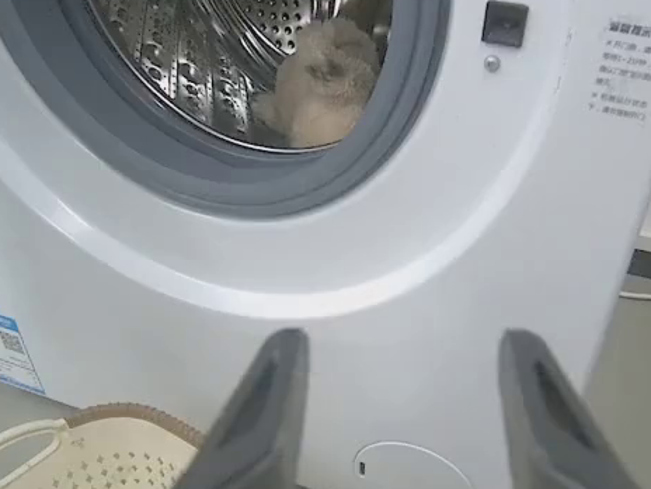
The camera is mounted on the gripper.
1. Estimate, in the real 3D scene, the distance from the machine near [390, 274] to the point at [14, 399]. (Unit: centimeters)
My estimate is 53.5 centimeters.
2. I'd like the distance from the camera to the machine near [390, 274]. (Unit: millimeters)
About 488 millimeters.
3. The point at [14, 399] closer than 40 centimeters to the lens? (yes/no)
no
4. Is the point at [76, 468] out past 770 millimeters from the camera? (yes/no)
no
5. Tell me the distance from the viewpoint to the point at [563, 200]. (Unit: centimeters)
Roughly 38.9 centimeters from the viewpoint.
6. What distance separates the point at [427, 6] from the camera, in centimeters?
38.7 centimeters from the camera.
